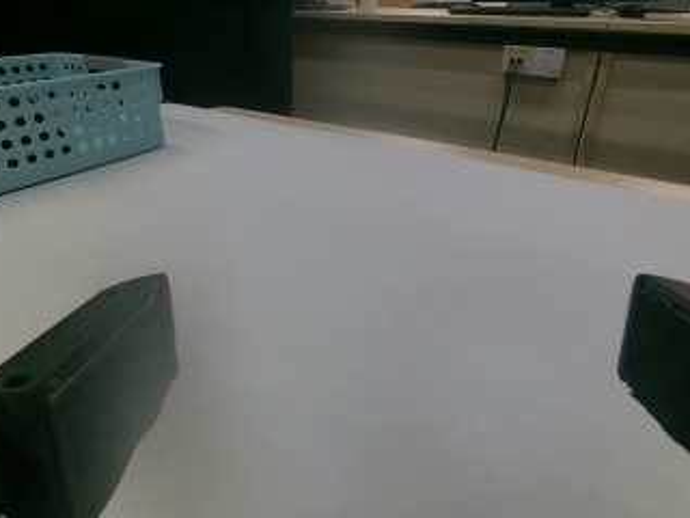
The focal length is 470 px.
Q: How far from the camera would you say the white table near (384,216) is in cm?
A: 35.1
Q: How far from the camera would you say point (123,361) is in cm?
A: 7.2
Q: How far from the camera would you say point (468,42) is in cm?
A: 144.1
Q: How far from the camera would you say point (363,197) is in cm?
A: 38.1
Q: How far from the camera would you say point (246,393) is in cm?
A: 19.9
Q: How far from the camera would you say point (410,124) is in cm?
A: 166.1
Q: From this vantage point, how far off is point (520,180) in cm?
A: 41.2
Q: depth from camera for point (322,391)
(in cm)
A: 19.9
